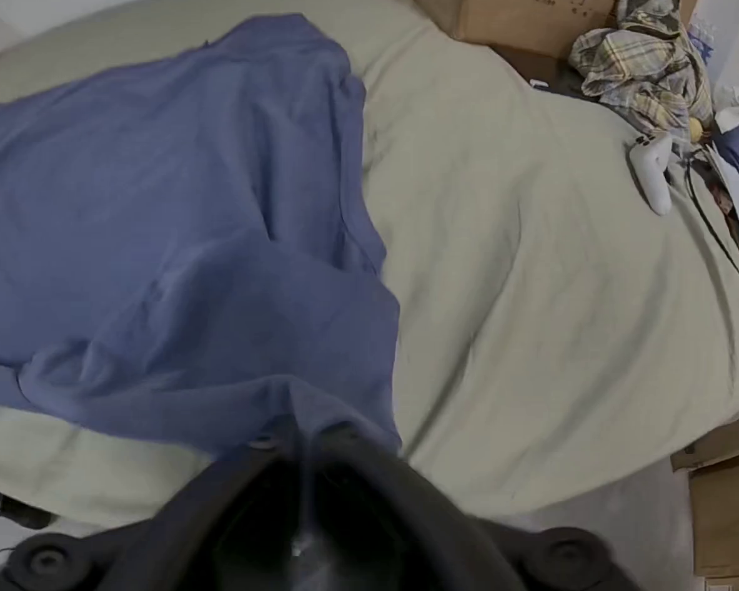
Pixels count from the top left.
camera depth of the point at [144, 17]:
510 millimetres
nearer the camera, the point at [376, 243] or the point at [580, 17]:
the point at [376, 243]
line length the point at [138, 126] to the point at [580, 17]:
703 millimetres
